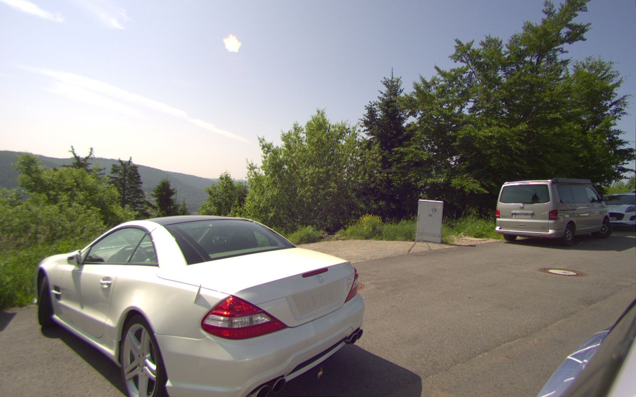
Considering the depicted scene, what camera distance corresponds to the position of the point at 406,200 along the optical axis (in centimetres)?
1738

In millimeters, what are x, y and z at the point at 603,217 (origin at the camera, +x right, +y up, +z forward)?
(9812, -750, 11122)

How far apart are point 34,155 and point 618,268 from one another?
19.0 meters

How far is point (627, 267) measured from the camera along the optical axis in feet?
22.0

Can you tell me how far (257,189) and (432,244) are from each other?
971cm

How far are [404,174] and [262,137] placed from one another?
7.19 metres

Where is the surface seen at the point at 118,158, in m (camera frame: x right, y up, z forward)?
(-32.39, 5.77, 54.47)

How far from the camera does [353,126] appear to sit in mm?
14950

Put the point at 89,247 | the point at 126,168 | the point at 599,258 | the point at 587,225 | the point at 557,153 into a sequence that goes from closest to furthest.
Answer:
the point at 89,247
the point at 599,258
the point at 587,225
the point at 557,153
the point at 126,168

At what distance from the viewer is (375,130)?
17010 millimetres

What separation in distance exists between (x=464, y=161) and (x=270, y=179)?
10.7 meters

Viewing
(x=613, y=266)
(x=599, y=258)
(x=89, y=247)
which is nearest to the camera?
(x=89, y=247)

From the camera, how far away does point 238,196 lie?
21509mm

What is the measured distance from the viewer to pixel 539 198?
385 inches

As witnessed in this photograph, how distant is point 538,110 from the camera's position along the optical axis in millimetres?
16734

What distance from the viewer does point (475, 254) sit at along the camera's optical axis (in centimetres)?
842

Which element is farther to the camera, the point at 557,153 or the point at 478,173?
the point at 557,153

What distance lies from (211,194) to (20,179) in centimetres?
1653

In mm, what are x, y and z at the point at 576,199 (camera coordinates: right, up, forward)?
(8022, -158, 10031)

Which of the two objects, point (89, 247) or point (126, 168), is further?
point (126, 168)

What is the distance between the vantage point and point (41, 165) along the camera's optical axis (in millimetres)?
14818

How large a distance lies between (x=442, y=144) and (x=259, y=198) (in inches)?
389

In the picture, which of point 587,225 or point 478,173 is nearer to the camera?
point 587,225
